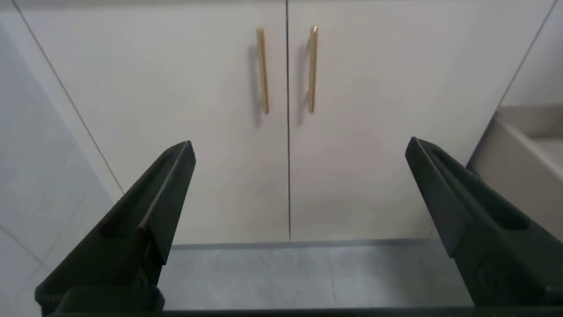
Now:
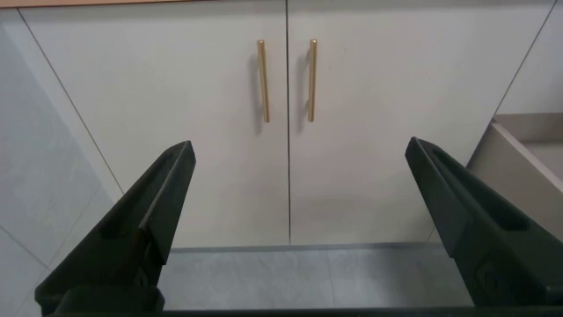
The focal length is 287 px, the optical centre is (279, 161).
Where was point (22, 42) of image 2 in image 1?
[15, 31]
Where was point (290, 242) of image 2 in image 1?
[290, 239]
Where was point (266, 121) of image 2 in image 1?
[266, 113]
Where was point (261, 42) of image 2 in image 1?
[261, 30]
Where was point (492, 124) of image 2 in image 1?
[495, 118]
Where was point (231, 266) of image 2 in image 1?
[230, 263]
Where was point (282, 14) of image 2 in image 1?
[282, 2]
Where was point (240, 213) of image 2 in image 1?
[239, 209]
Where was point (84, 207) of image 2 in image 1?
[81, 202]
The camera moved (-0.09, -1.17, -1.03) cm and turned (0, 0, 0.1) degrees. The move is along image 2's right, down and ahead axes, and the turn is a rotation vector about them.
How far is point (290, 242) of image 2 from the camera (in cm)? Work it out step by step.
In image 1: (290, 239)
Lens distortion: small
Without the rotation = (290, 239) rotated by (0, 0, -0.1) degrees = (290, 239)
Parallax in y = 239 − 242 = -3 px, too small to triangulate
Estimated depth ≈ 81.3 cm
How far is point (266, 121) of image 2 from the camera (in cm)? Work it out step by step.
In image 1: (266, 113)
Lens distortion: small
Without the rotation = (266, 113) rotated by (0, 0, -0.1) degrees = (266, 113)
Parallax in y = 113 − 121 = -8 px, too small to triangulate
Estimated depth ≈ 52.5 cm
